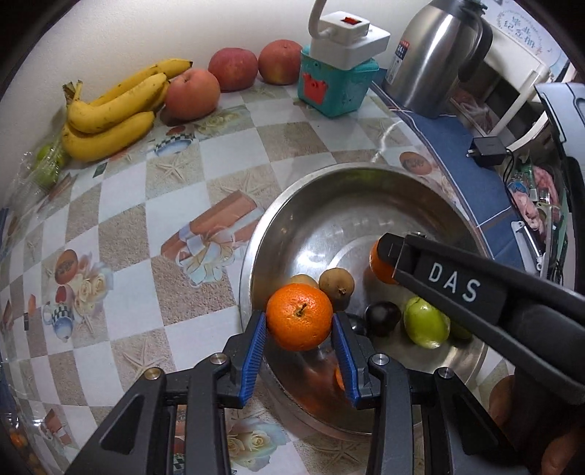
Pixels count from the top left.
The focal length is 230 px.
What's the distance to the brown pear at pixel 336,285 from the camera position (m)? Around 0.157 m.
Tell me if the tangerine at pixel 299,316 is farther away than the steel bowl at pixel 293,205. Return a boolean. False
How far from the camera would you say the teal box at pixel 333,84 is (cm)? Around 19.8 cm.
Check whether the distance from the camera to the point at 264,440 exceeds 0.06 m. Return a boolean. True
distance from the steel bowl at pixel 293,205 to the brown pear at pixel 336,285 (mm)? Around 69 mm.
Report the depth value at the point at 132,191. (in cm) Around 18.5 cm.
